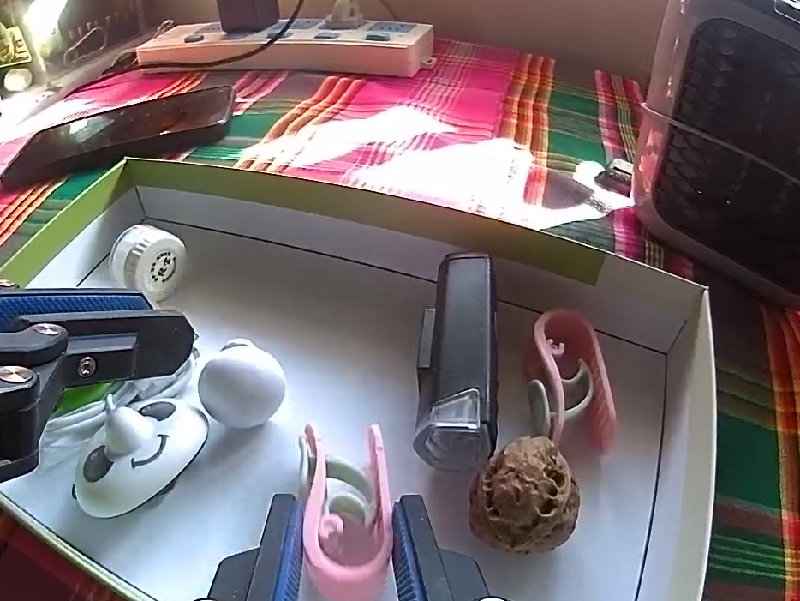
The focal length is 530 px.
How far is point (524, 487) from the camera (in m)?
0.12
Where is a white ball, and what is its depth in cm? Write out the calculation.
Position in the image: (242, 386)
Edges: (206, 362), (276, 410)
Apparent span = √((276 − 206)² + (410 − 362)²) = 85 px
Actual span ≈ 2.5 cm
Distance from the camera = focal length × actual span ÷ apparent span = 530 × 2.5 ÷ 85 = 15.6 cm
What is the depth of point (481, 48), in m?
0.39
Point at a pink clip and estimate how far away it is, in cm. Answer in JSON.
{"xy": [561, 351], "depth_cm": 15.3}
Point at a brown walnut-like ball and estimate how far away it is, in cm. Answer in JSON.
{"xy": [523, 498], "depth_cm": 11.6}
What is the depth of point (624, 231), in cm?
21.6
